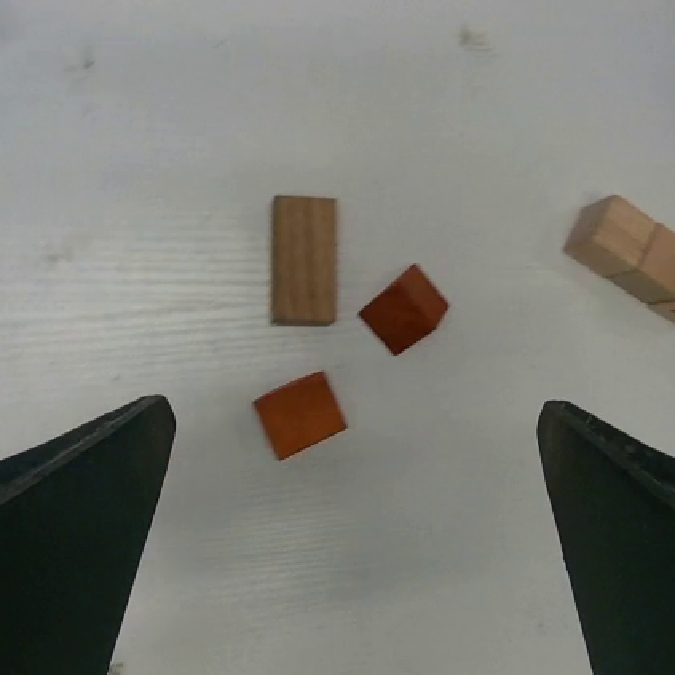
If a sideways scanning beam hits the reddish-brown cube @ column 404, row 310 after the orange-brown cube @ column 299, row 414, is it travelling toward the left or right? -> right
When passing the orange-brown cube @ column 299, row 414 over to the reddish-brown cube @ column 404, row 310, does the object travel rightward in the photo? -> yes
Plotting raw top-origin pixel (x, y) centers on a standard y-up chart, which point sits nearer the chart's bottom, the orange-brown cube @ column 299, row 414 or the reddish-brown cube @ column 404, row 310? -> the reddish-brown cube
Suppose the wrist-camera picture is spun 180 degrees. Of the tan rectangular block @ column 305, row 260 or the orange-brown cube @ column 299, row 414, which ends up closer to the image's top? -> the orange-brown cube
